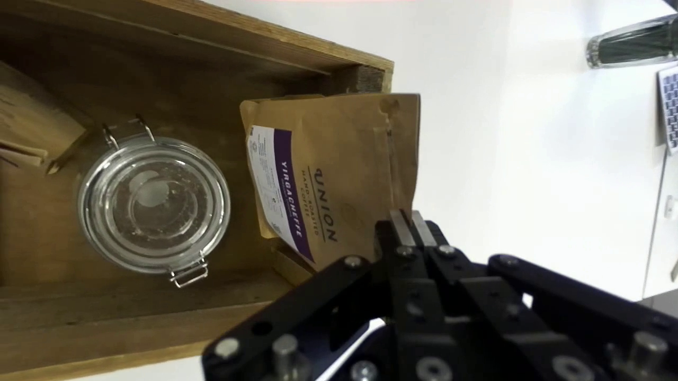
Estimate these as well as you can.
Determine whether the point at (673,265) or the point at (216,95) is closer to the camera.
point at (216,95)
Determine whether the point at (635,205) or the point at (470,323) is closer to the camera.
point at (470,323)
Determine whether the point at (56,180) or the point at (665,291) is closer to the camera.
point at (56,180)
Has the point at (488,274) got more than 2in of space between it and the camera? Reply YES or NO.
YES
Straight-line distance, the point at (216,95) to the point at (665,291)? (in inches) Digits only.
53.7
